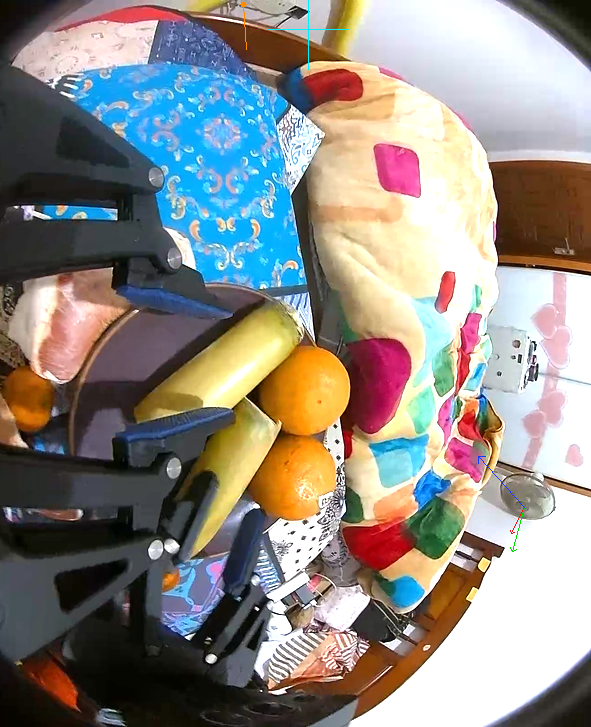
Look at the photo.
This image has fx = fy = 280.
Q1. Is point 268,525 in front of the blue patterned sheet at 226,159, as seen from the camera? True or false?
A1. false

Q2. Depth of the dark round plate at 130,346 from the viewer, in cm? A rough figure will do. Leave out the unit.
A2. 13

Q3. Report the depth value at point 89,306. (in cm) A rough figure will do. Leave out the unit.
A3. 11

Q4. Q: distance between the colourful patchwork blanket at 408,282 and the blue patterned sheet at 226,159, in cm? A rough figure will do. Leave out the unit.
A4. 31

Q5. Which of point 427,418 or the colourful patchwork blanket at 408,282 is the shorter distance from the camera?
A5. colourful patchwork blanket at 408,282

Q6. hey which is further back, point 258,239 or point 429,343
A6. point 429,343

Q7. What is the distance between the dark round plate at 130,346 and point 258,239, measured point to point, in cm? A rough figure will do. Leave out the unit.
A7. 12

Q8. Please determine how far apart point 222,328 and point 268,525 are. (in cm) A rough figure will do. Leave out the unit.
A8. 16

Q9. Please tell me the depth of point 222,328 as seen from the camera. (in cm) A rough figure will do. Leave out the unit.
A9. 17

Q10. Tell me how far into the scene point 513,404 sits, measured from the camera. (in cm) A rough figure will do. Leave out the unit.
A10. 150

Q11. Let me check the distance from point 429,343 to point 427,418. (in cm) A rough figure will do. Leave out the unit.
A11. 17

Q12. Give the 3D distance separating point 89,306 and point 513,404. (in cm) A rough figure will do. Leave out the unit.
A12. 213

